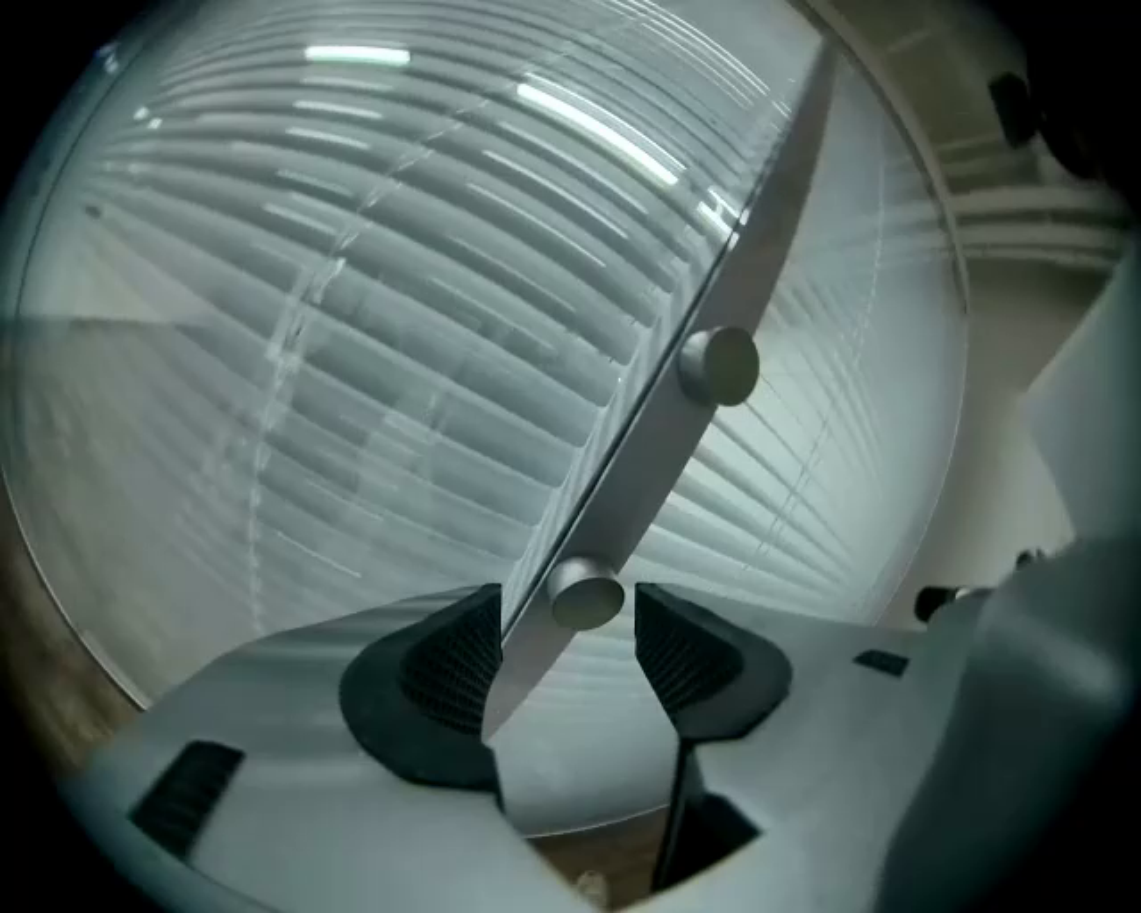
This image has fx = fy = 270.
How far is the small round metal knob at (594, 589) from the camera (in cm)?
10.0
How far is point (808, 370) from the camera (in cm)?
17.1
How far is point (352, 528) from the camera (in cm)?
11.0
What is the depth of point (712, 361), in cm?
8.4
